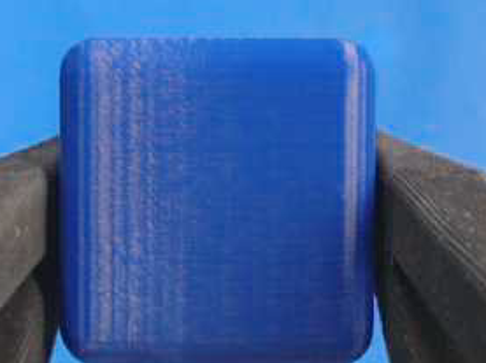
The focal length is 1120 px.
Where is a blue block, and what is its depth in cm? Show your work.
Pixel: (218, 167)
Edges: (60, 202), (372, 202)
Span in the image = 372 - 60 = 312 px
Physical span ≈ 3.8 cm
Distance = focal length × physical span / span in the image = 1120 × 3.8 / 312 = 13.6 cm
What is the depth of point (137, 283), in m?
0.134
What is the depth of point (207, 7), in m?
0.378
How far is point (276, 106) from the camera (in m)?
0.134
